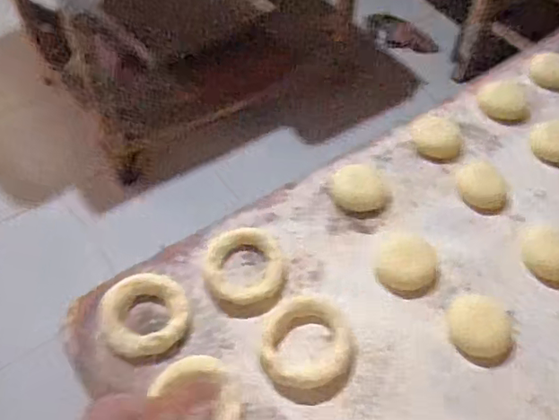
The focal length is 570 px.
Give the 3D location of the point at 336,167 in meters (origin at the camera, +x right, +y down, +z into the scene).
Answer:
(0.049, -0.037, 0.487)

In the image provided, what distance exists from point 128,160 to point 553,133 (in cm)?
132.5

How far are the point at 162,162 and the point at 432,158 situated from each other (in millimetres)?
1268

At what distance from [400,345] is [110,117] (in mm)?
1368

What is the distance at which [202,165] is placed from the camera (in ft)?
5.550

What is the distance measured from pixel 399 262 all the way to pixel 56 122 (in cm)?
186.6

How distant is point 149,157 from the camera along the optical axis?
65.13 inches

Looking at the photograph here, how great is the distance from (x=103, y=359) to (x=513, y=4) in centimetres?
179.6

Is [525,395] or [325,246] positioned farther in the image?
[325,246]

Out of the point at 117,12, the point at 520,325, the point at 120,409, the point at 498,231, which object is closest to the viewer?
the point at 120,409

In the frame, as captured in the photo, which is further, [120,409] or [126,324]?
[126,324]

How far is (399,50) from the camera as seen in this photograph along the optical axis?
225.7 centimetres

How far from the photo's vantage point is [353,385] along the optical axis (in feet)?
1.243

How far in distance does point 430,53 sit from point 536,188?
1838 millimetres

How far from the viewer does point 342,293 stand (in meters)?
0.419

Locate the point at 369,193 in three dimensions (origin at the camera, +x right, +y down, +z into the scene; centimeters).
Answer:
(7.5, -1.4, 46.9)

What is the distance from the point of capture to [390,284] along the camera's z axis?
0.424 metres

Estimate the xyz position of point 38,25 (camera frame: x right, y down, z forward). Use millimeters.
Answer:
(-730, -558, 1766)

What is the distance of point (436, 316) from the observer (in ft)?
1.328

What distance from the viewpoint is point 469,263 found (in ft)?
1.426

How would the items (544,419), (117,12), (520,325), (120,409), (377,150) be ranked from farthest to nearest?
1. (117,12)
2. (377,150)
3. (520,325)
4. (544,419)
5. (120,409)

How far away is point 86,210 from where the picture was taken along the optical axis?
1.631m

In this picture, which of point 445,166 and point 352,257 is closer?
point 352,257
